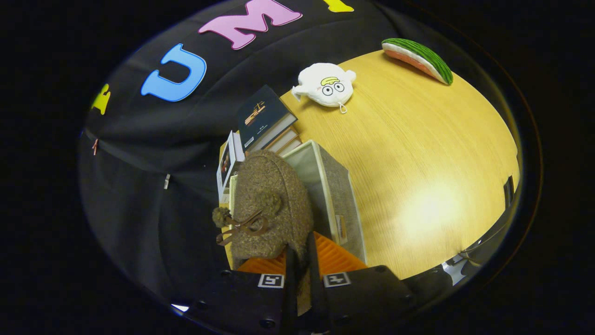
Query: Could you tell me how far apart the yellow wooden table at (418, 153) and the surface at (323, 145) really are? Reply in plain English.
Result: A string stretched from the yellow wooden table at (418, 153) to the surface at (323, 145) would measure 9.7 in.
Query: Need depth of the surface at (323, 145) from the camera. Reply in plain English.
Result: From the lens, the surface at (323, 145) is about 16.1 in away.
Query: camera to the yellow wooden table at (418, 153) distance pls
Reply in plain English.
Result: The estimated depth of the yellow wooden table at (418, 153) from the camera is 10.1 in.
Query: How far is the upright booklet at (226, 164) from where the picture was taken? Reply in plain English.
Result: The distance between the camera and the upright booklet at (226, 164) comes out to 20.4 in.
